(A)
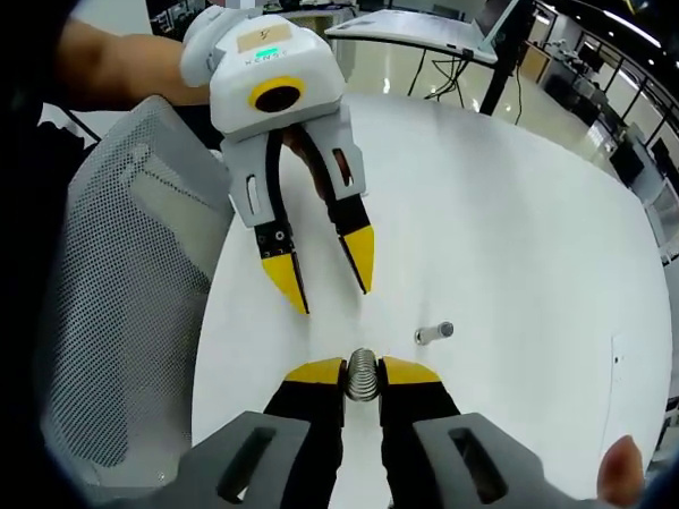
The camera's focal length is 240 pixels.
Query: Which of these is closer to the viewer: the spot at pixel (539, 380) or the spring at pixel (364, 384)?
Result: The spring at pixel (364, 384).
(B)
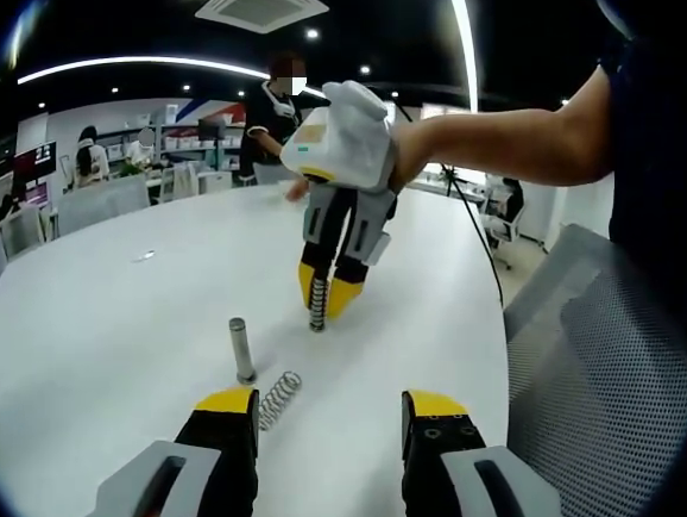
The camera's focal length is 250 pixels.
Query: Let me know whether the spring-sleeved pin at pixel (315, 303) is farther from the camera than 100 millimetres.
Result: Yes.
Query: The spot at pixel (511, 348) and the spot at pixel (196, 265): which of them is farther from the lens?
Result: The spot at pixel (196, 265).
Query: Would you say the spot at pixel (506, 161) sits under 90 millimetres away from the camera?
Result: No.
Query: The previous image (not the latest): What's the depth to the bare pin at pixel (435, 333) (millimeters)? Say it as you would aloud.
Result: One hundred fifty-four millimetres.
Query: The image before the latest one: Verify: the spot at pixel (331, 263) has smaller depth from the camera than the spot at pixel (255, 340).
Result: No.
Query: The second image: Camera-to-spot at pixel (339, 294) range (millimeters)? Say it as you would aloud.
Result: Two hundred twenty-eight millimetres.
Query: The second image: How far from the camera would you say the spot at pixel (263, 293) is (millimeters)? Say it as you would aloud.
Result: Three hundred two millimetres.
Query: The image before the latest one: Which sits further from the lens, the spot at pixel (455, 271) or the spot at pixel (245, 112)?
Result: The spot at pixel (455, 271).
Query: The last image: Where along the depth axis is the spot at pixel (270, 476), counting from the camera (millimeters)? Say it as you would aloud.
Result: One hundred four millimetres.
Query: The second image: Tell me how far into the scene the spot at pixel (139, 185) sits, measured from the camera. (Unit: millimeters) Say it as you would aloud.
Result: Eight hundred thirty-six millimetres.
